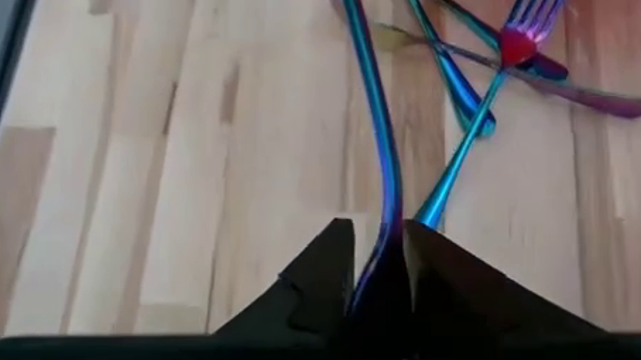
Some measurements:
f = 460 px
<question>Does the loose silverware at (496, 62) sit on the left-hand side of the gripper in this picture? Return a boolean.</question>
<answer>False</answer>
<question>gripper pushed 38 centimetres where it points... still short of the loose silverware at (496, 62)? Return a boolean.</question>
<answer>False</answer>
